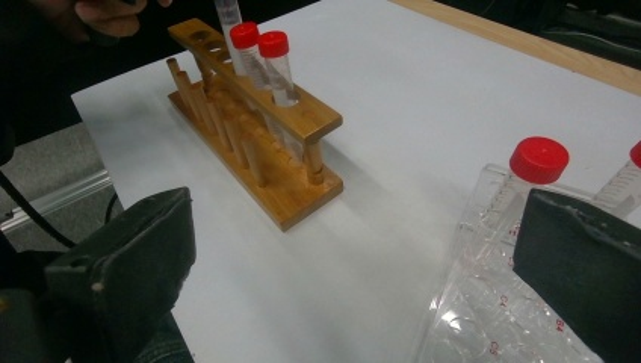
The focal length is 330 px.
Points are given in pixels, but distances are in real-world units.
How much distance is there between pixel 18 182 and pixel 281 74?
1.487 metres

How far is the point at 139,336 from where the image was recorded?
2.50 inches

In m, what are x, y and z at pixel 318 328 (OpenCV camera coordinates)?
(-0.001, 0.100, 0.222)

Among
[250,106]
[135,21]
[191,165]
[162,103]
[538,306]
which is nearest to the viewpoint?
[538,306]

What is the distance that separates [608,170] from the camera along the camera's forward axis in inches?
11.72

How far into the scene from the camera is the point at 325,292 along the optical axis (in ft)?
0.780

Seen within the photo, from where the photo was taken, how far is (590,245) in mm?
64

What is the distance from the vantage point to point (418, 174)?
307mm

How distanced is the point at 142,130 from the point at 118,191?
8.8 cm

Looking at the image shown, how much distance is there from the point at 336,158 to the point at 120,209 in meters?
1.076

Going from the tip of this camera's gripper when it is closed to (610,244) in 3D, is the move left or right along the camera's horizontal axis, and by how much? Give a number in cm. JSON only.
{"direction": "right", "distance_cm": 4.5}

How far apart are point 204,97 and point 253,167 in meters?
0.082

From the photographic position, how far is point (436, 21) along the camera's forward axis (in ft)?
1.679

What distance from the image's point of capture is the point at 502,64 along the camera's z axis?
1.384 feet

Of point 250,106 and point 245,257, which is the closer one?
point 245,257

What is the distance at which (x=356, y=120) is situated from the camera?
36.3cm

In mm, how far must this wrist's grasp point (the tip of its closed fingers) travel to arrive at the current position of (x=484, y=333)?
102

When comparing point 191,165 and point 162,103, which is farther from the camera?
point 162,103

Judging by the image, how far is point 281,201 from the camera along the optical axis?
0.904 feet

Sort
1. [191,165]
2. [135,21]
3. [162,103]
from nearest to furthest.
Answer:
[135,21] → [191,165] → [162,103]

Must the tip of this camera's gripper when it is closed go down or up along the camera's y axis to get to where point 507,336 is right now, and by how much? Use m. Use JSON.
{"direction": "down", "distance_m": 0.065}

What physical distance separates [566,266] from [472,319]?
10.1cm

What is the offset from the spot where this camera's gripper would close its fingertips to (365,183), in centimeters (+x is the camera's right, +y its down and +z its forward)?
(3.3, -0.4, 19.1)

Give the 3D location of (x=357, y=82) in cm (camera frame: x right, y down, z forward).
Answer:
(4.7, -12.3, 41.1)

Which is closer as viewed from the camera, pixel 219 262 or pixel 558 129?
pixel 219 262

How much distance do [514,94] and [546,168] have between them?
28.6cm

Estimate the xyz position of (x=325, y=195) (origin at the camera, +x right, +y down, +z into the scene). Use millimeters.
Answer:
(5, 13, 283)
